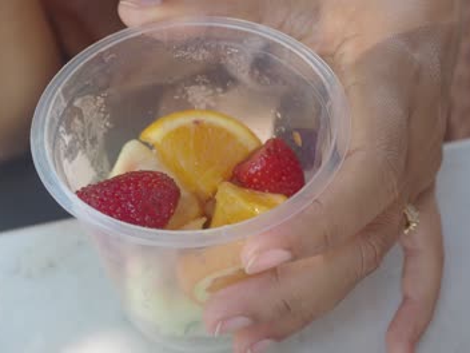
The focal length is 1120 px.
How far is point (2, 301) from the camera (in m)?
0.408
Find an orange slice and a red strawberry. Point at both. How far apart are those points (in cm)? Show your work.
Orange slice: pixel (200, 147), depth ≈ 39.9 cm
Red strawberry: pixel (135, 198), depth ≈ 36.4 cm
Difference across the image ≈ 2.7 cm
Depth difference = 39.9 - 36.4 = 3.5 cm
Total distance = √(difference across the image² + depth difference²) = √(2.7² + 3.5²) = 4.4 cm
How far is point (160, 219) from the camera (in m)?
0.370
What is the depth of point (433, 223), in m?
0.423
